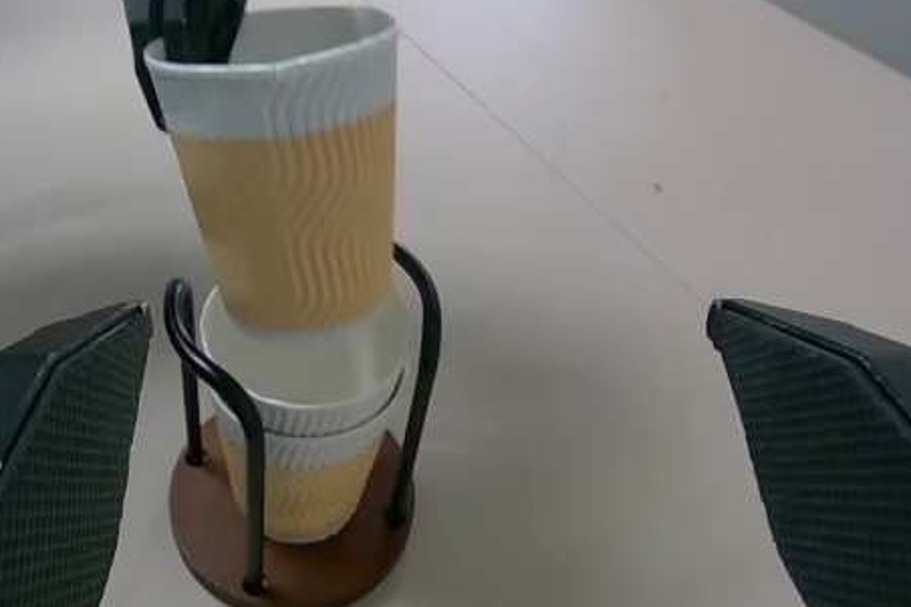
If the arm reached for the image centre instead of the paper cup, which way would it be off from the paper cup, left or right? right
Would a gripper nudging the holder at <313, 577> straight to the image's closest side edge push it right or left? left
